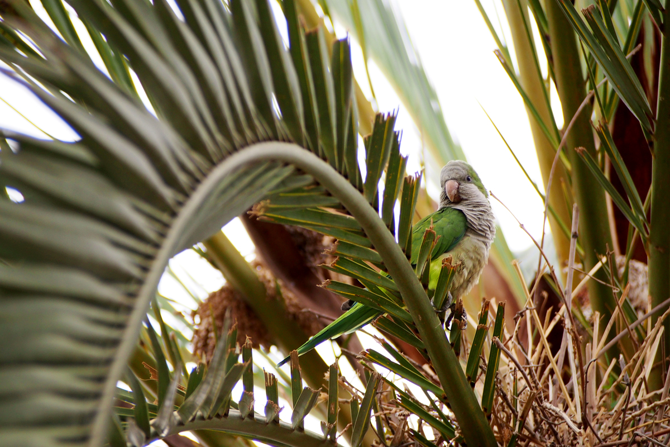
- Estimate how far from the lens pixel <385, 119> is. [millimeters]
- About 373mm
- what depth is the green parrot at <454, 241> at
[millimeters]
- About 590mm
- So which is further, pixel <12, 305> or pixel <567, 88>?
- Pixel <567, 88>
